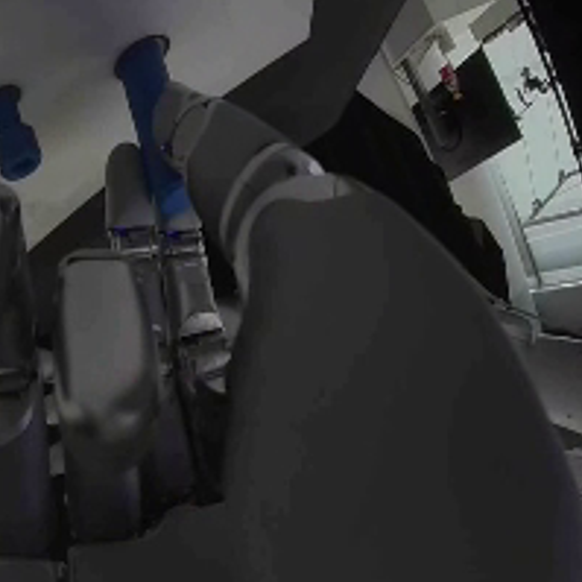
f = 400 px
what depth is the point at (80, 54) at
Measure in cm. 10.2 cm
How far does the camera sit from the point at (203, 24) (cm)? 13.8 cm
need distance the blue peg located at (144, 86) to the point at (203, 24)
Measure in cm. 4.0 cm
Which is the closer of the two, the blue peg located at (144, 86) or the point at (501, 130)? The blue peg located at (144, 86)
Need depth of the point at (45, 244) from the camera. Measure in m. 0.243 m
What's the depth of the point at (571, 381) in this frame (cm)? 43.9 cm
